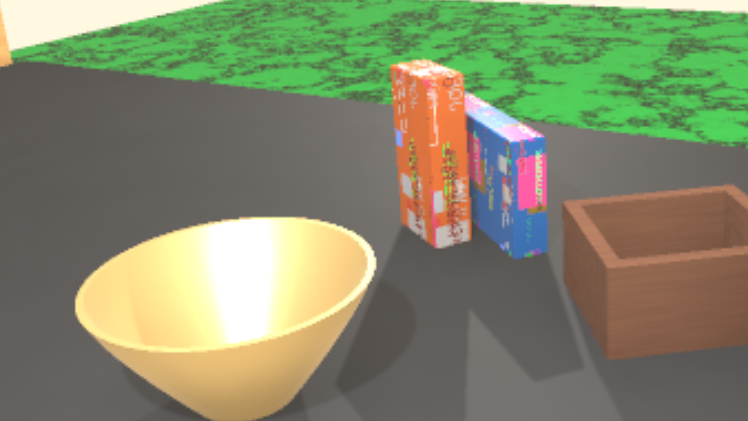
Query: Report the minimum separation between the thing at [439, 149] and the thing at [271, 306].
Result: about 96 mm
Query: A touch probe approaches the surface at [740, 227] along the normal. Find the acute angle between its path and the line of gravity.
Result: about 90°
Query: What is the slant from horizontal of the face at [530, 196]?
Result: about 90°
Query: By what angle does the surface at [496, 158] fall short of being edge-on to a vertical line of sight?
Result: about 0°
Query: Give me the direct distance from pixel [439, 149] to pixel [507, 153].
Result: about 40 mm
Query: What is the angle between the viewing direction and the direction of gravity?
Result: about 68°
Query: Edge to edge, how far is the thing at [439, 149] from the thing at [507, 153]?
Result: about 10 mm
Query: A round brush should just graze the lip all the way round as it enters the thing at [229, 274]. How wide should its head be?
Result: about 114 mm
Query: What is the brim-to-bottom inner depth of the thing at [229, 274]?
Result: about 50 mm
